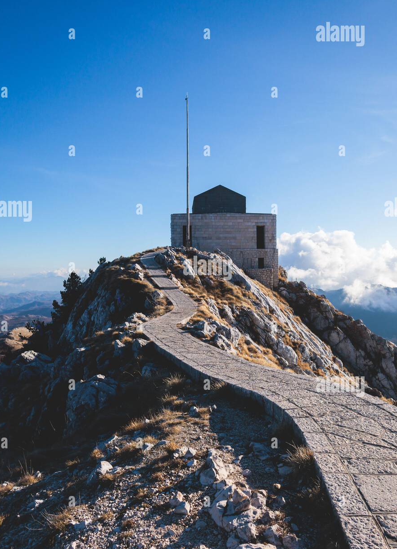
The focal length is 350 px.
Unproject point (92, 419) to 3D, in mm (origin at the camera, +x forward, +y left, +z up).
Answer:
(9990, 3085, -4226)

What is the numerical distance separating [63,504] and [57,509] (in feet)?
0.50

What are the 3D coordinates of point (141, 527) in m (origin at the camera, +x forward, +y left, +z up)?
(4.73, 0.80, -3.54)

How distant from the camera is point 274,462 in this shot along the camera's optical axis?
238 inches

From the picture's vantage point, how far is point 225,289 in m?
28.8

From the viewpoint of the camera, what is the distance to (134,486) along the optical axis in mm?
5790

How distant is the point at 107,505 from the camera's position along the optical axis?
212 inches

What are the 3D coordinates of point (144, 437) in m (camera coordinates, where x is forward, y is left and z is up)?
(7.64, 1.20, -3.64)

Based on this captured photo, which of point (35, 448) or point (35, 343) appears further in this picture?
point (35, 343)

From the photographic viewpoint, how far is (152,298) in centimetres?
2310

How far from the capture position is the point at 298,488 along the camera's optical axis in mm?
5176

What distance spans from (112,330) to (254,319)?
1164 cm

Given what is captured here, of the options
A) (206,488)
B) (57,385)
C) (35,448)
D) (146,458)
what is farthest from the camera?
(57,385)

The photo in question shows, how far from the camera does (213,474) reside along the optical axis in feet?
18.3

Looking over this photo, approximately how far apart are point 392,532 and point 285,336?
925 inches

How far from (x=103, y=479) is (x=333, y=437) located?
424 cm

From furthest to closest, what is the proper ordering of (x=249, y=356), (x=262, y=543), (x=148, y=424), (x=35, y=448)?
(x=249, y=356) → (x=35, y=448) → (x=148, y=424) → (x=262, y=543)

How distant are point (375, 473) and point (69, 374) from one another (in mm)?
12230

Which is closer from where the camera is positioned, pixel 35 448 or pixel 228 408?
pixel 228 408

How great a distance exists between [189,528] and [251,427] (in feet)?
10.5

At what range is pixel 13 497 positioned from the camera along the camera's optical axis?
6.85m

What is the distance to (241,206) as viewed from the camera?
42.2 meters

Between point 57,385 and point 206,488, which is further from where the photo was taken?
point 57,385
